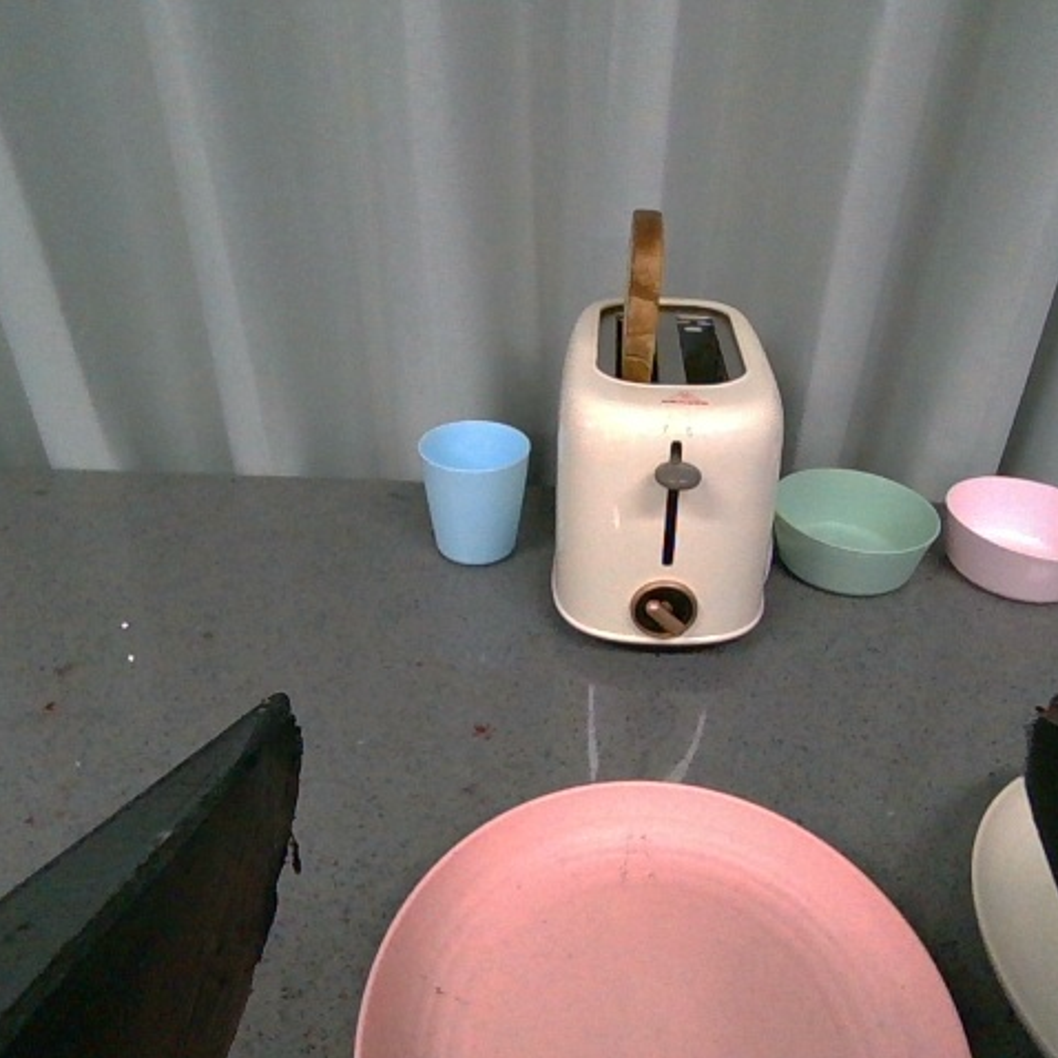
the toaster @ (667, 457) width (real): 0.125 m
